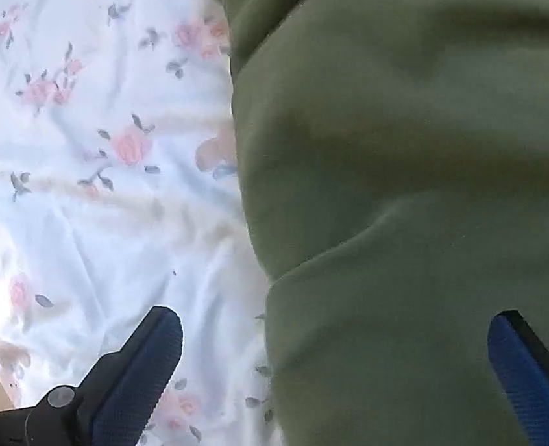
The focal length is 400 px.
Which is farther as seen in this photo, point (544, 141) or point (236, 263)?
point (236, 263)

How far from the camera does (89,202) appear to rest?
0.617ft

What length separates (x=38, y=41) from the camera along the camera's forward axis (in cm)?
21.5

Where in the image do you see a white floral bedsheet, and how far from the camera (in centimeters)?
(83, 124), 19.7 centimeters

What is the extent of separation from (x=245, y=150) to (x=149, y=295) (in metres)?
0.083

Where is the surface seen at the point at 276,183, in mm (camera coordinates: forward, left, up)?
(143, -1, 14)

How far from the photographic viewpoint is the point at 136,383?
0.087 metres

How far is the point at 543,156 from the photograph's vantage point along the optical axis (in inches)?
4.51

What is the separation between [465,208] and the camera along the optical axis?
0.127 m

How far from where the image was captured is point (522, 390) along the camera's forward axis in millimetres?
76

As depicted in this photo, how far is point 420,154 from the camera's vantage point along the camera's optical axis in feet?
0.411

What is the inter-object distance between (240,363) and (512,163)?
0.138 metres

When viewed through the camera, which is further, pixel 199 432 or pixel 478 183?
pixel 199 432

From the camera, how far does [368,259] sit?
0.432 ft

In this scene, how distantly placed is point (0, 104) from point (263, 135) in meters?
0.197

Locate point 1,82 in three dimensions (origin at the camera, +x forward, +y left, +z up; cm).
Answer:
(21.3, 18.9, 9.0)

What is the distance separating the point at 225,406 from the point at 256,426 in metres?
0.017
